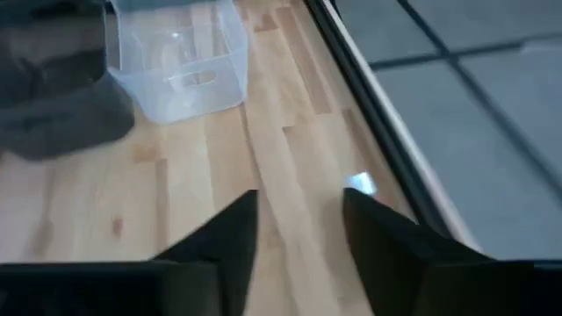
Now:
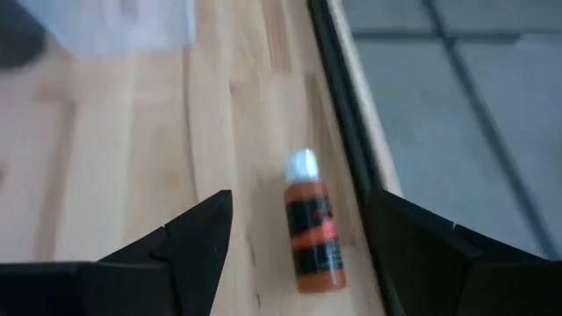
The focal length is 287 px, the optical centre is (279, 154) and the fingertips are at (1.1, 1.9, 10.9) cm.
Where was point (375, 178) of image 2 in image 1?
[426, 193]
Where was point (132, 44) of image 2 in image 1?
[199, 107]
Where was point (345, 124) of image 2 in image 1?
[387, 148]
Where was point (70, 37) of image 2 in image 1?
[154, 109]
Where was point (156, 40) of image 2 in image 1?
[217, 102]
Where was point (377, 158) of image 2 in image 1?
[422, 174]
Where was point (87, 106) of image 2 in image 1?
[173, 161]
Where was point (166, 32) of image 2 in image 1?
[223, 94]
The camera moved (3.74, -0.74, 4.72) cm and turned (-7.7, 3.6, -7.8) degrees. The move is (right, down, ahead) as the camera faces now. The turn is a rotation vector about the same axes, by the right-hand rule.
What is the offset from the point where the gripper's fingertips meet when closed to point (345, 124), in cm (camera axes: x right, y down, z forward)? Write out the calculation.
Same point in image 1: (387, 148)
Lens distortion: small
Without the rotation = (387, 148) rotated by (7.7, -3.6, 7.8) degrees = (370, 123)
Disparity in x = 370 - 345 = 25 px
Pixels from centre = 370 - 279 = 91 px
Depth = (focal length * move right - pixels from centre * move ahead) / disparity = (287 * 3.74 - 91 * 4.72) / 25 = (1073.38 - 429.52) / 25 = 643.86 / 25 = 25.8 cm
Right of the camera = (x - centre x) * depth / focal length = (345 - 279) * 25.8 / 287 = 5.9 cm
Down from the camera = (y - centre y) * depth / focal length = (124 - 154) * 25.8 / 287 = -2.7 cm
Offset = (right, down, depth) - fingertips = (5.9, -2.7, 25.8) - (1.1, 1.9, 10.9) = (4.8, -4.6, 14.9) cm
Would closing now pinch that exact spot? no
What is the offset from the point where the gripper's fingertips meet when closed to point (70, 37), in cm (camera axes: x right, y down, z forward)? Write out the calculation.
Same point in image 1: (154, 109)
Lens distortion: small
Without the rotation = (154, 109) rotated by (7.7, -3.6, 7.8) degrees = (138, 47)
Disparity in x = 138 - 70 = 68 px
Pixels from centre = 138 - 279 = -141 px
Depth = (focal length * move right - pixels from centre * move ahead) / disparity = (287 * 3.74 - (-141) * 4.72) / 68 = (1073.38 - (-665.52)) / 68 = 1738.9 / 68 = 25.6 cm
Right of the camera ≈ -18.9 cm
Down from the camera ≈ -10.7 cm
Offset = (right, down, depth) - fingertips = (-18.9, -10.7, 25.6) - (1.1, 1.9, 10.9) = (-20.0, -12.6, 14.7) cm
Would closing now pinch that exact spot? no
